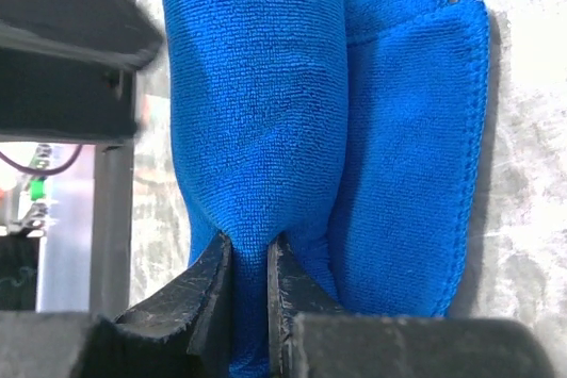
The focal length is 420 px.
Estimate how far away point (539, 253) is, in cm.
10.6
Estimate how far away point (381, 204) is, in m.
0.14
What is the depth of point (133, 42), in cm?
10.9
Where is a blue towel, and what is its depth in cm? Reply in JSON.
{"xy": [265, 35], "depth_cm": 12.2}
